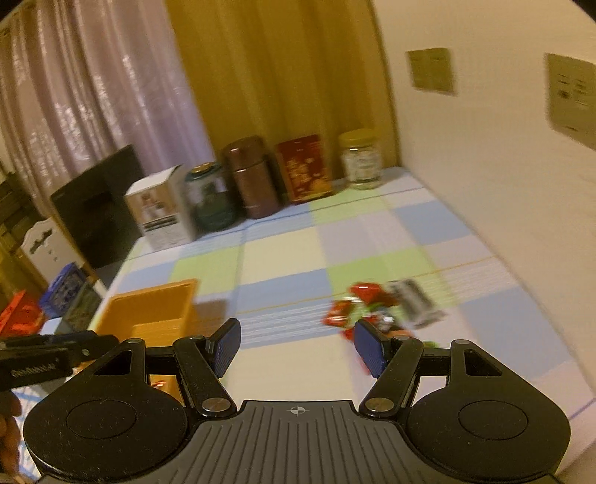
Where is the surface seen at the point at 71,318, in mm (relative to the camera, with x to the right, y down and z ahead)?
(-825, 224, 752)

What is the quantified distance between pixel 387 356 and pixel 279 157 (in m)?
0.604

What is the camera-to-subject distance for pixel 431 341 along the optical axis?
1.041 ft

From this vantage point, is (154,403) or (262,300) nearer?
(154,403)

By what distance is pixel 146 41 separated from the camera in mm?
1026

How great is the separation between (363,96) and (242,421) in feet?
2.507

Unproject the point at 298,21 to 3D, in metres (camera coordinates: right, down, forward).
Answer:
(0.003, -0.581, 0.501)

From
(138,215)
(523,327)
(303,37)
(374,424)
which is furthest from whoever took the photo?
(138,215)

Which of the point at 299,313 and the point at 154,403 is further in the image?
the point at 299,313

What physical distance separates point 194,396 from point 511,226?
1.512ft

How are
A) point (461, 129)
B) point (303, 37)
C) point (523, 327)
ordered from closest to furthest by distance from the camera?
1. point (523, 327)
2. point (461, 129)
3. point (303, 37)

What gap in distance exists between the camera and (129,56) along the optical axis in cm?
105.0

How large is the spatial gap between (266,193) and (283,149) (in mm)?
119

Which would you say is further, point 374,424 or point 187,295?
point 187,295

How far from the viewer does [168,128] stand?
4.501 ft

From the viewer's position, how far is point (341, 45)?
0.547m

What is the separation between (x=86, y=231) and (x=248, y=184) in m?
0.727

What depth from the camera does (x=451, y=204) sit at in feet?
1.721

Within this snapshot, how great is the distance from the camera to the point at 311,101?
63.6 centimetres

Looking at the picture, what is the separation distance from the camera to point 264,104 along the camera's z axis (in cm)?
62.9

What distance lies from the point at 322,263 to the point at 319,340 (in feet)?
0.552

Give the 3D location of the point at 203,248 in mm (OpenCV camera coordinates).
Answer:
(-231, -22, 660)

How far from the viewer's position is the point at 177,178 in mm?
649
